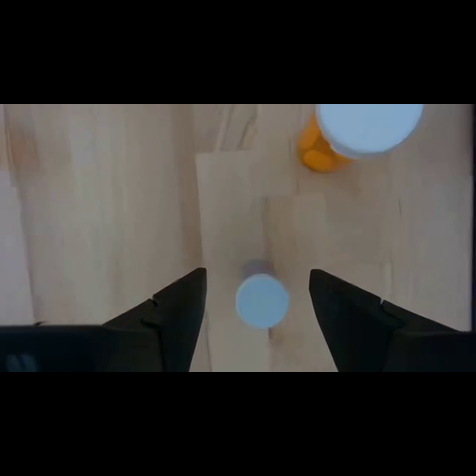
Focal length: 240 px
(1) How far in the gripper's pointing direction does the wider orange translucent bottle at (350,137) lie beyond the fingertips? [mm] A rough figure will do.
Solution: 19 millimeters.
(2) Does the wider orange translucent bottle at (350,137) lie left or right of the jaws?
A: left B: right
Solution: B
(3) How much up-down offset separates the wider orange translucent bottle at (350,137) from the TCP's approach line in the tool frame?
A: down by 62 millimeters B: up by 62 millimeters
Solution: B
